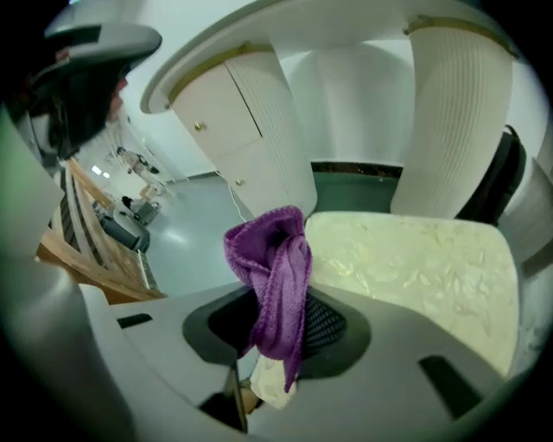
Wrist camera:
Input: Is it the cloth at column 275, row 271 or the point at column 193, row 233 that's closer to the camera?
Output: Going with the cloth at column 275, row 271.
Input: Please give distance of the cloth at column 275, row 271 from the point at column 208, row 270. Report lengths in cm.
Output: 95 cm or so.
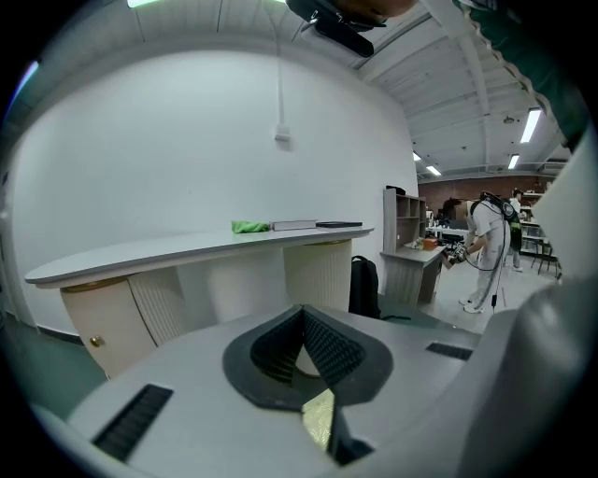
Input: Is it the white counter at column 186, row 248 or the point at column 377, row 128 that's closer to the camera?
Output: Going with the white counter at column 186, row 248.
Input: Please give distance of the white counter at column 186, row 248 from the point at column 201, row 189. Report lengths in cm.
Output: 54 cm or so.
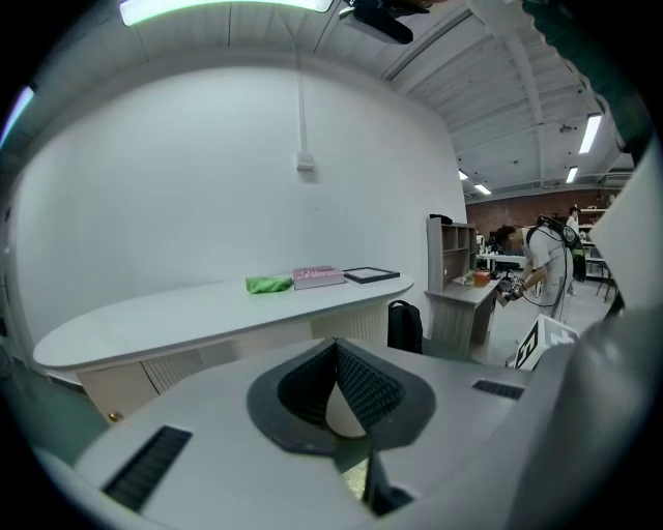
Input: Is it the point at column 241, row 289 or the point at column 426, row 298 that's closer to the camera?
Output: Going with the point at column 241, row 289.
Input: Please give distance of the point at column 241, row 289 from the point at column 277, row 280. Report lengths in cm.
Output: 16 cm or so.
